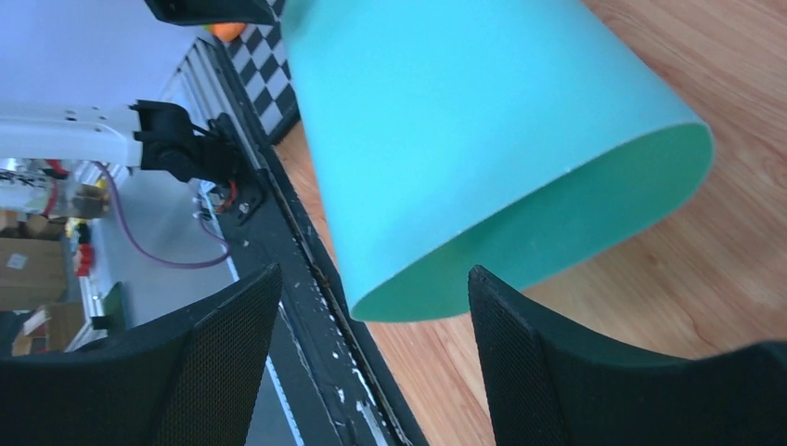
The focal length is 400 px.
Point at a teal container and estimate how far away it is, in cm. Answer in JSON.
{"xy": [509, 148], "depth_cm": 17.3}
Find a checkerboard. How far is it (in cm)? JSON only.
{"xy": [258, 55], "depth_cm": 60.0}
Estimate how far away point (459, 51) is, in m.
0.201
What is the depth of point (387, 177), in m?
0.206
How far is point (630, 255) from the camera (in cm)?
31.4
